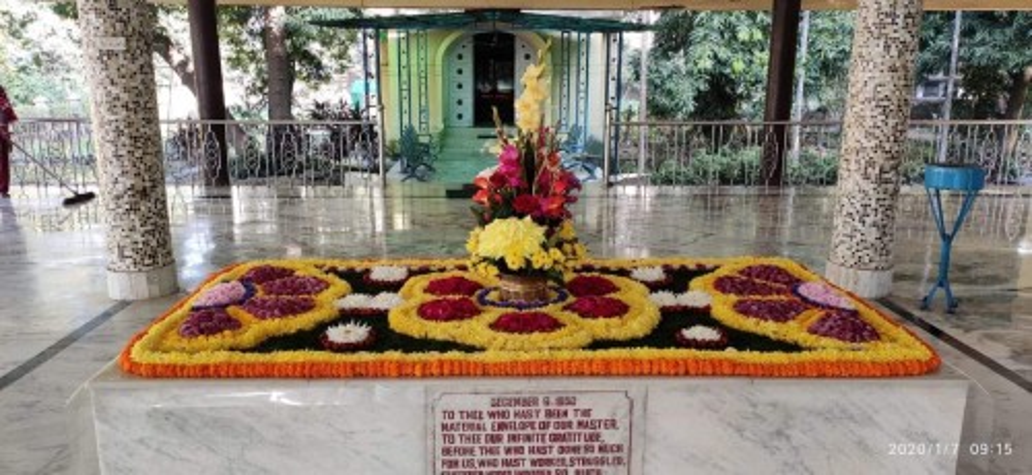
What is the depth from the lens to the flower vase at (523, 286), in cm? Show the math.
Edges: (497, 286), (549, 289)
Physical span parallel to the image plane ≈ 20.9 cm
Span in pixels = √((549 - 497)² + (289 - 286)²) = 52 px
Focal length ≈ 770 px
Distance from the camera = focal length · physical span / span in pixels = 770 · 20.9 / 52 = 309.5 cm
